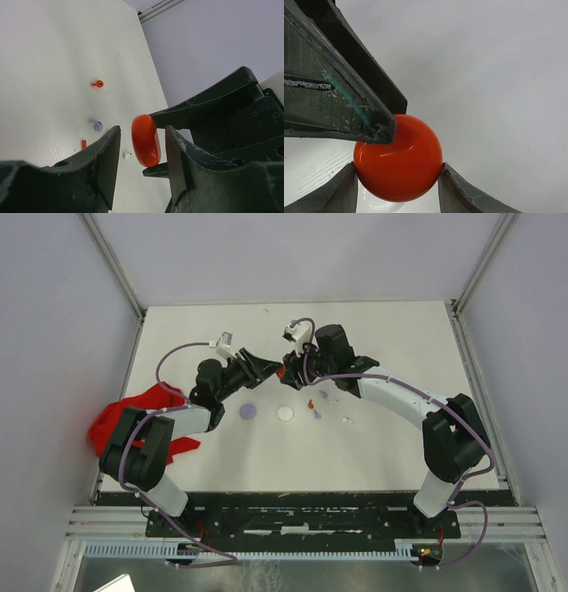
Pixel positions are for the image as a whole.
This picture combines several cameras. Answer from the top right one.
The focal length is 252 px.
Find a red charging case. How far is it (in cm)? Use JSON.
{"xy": [399, 158], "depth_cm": 13.0}
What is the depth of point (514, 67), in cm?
30.5
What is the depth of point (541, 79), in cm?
29.8
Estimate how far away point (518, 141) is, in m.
0.290
